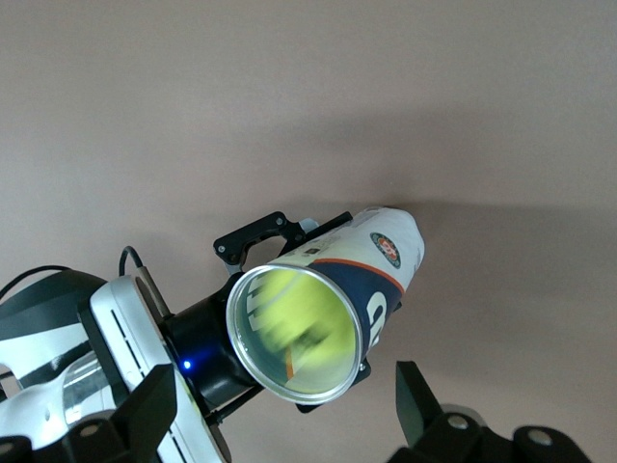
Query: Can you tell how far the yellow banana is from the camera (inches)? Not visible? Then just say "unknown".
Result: unknown
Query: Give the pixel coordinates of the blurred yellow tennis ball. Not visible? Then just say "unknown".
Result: (x=289, y=327)
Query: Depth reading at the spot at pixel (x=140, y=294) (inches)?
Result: ~8.3 inches
